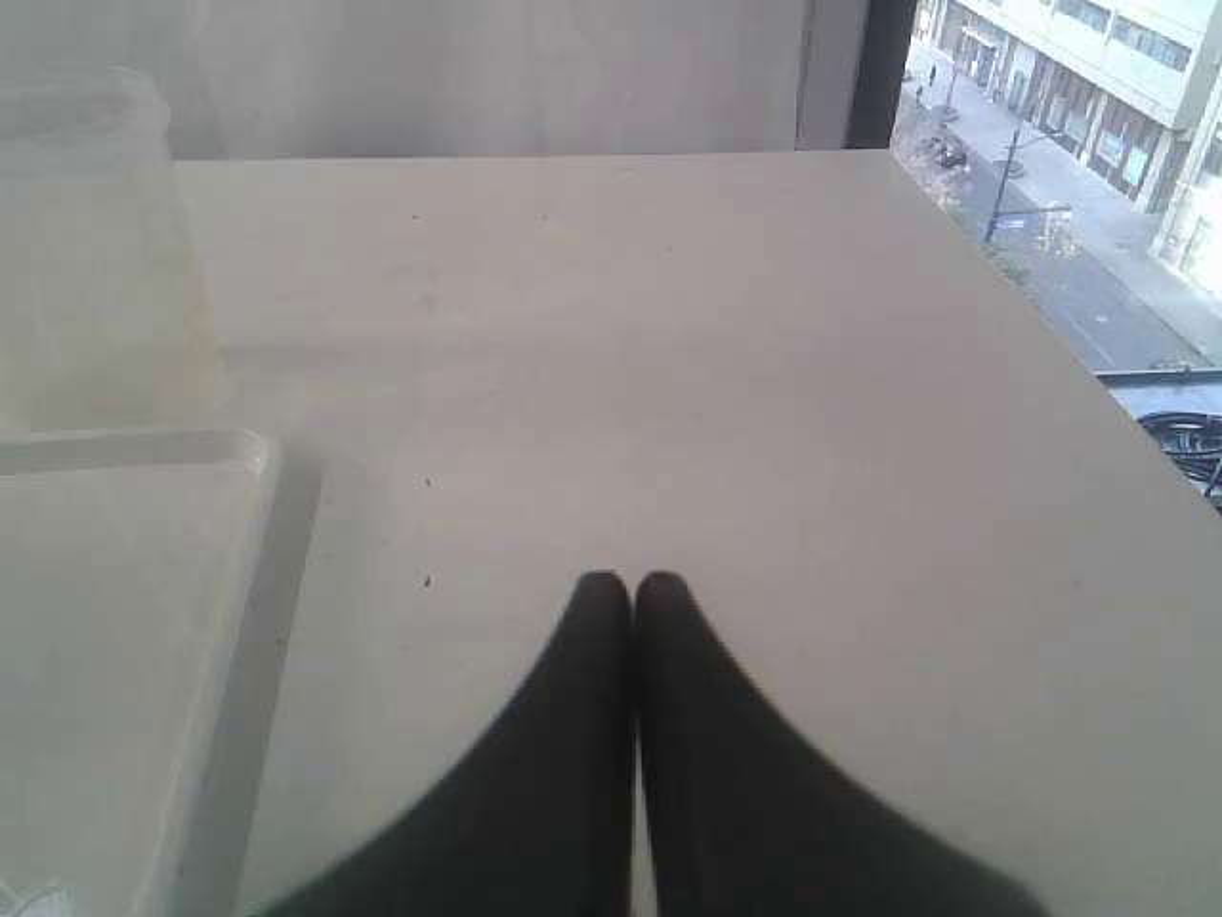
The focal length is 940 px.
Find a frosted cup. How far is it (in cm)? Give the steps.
Position in the image: (86, 249)
Endpoints: (110, 73), (110, 426)
Apparent size = 426 - 73 = 353 px
True size ≈ 15.4 cm
Depth = focal length * true size / apparent size = 940 * 15.4 / 353 = 41.0 cm
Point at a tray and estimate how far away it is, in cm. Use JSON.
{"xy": [119, 631], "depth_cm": 33.7}
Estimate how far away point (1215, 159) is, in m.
1.844
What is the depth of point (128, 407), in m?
0.429
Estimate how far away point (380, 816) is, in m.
0.281
